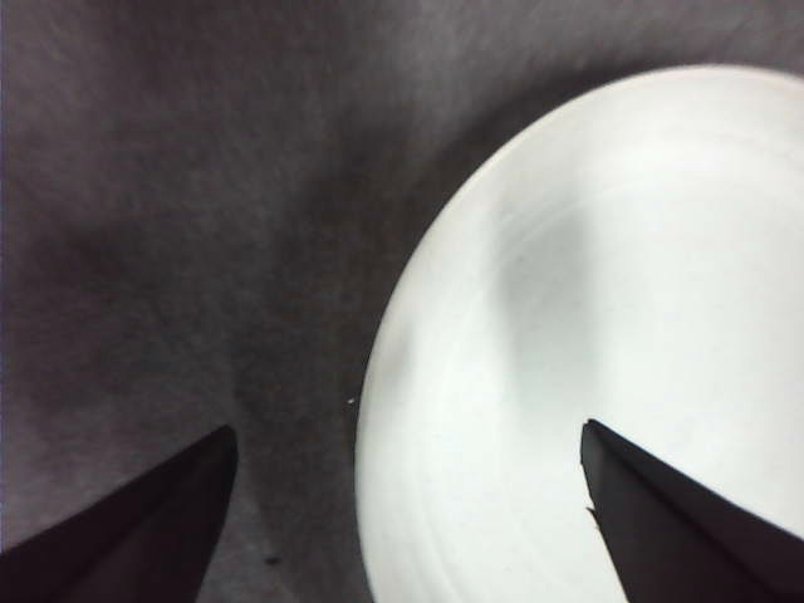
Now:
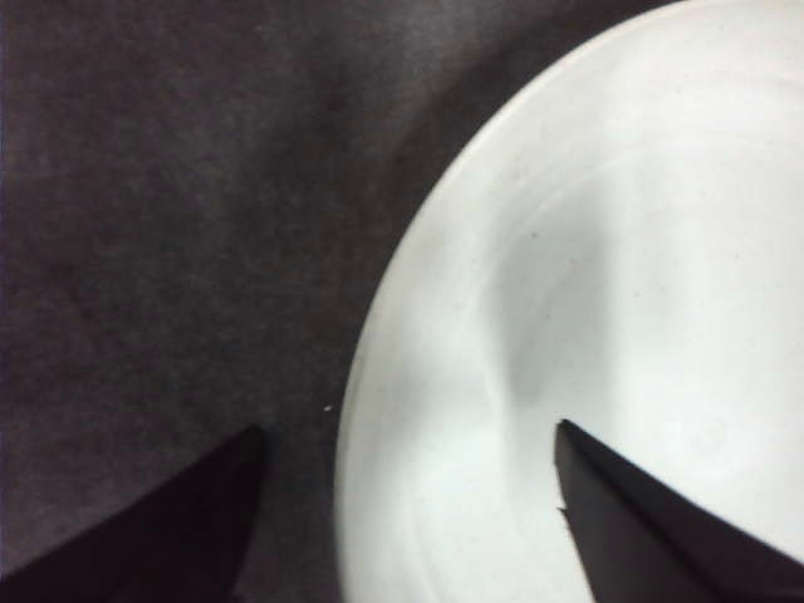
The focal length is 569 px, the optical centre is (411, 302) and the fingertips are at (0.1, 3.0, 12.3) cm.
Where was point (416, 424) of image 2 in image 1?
[424, 413]
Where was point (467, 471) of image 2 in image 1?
[470, 456]
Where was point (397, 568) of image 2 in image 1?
[408, 537]
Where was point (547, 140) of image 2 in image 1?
[525, 185]
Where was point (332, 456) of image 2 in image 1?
[353, 442]
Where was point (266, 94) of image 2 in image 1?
[306, 153]
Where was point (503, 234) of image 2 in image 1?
[495, 258]
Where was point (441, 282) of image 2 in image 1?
[442, 296]
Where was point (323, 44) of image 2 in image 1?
[350, 115]
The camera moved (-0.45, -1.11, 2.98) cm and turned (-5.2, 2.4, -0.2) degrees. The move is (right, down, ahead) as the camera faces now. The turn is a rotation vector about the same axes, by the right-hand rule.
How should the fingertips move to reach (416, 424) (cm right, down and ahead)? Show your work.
Match in image 1: (424, 413)
Lens distortion: small
With the camera's turn undone = (424, 413) rotated by (5.2, -2.4, 0.2) degrees = (400, 360)
Disparity in y = 360 - 424 = -64 px
Pixels from centre = 360 - 302 = 58 px
Depth = (focal length · move down - pixels from centre · move ahead) / disparity = (569 · (-1.11) - 58 · 2.98) / (-64) = (-631.59 - 172.84) / (-64) = -804.43 / (-64) = 12.6 cm
Right of the camera = (x - centre x) · depth / focal length = (416 - 411) · 12.6 / 569 = 0.1 cm
Down from the camera = (y - centre y) · depth / focal length = (424 - 302) · 12.6 / 569 = 2.7 cm
From the fingertips = (right, down, depth) - fingertips = (0.1, 2.7, 12.6) - (0.1, 3.0, 12.3) = (0.0, -0.3, 0.3) cm
Between the fingers? yes
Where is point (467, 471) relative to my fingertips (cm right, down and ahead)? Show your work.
Match in image 1: (470, 456)
Lens distortion: small
With the camera's turn undone = (470, 456) rotated by (5.2, -2.4, 0.2) degrees = (445, 401)
Disparity in y = 401 - 471 = -70 px
Pixels from centre = 401 - 302 = 99 px
Depth = (focal length · move down - pixels from centre · move ahead) / disparity = (569 · (-1.11) - 99 · 2.98) / (-70) = (-631.59 - 295.02) / (-70) = -926.61 / (-70) = 13.2 cm
Right of the camera = (x - centre x) · depth / focal length = (467 - 411) · 13.2 / 569 = 1.3 cm
Down from the camera = (y - centre y) · depth / focal length = (471 - 302) · 13.2 / 569 = 3.9 cm
From the fingertips = (right, down, depth) - fingertips = (1.3, 3.9, 13.2) - (0.1, 3.0, 12.3) = (1.2, 0.9, 0.9) cm
Between the fingers? maybe
